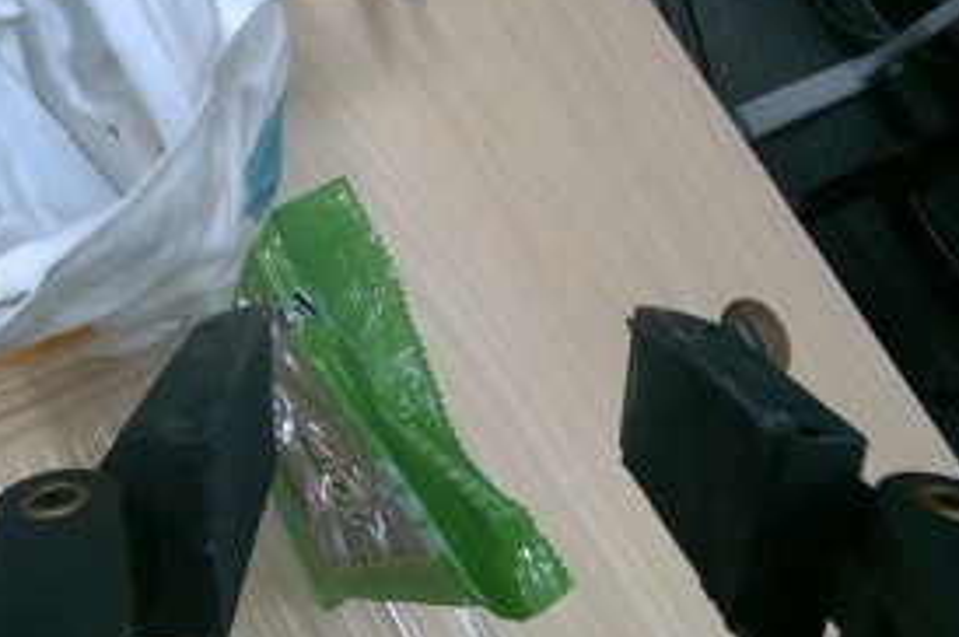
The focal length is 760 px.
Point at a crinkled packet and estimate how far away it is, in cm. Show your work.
Position in the image: (407, 533)
Opposite edges: (253, 246), (454, 602)
Apparent size = sqrt((454 - 253)**2 + (602 - 246)**2) = 409 px
True size ~ 10.3 cm
Depth = focal length * true size / apparent size = 760 * 10.3 / 409 = 19.1 cm
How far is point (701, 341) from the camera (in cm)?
8.9
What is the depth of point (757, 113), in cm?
129.0
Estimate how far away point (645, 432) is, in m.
0.097
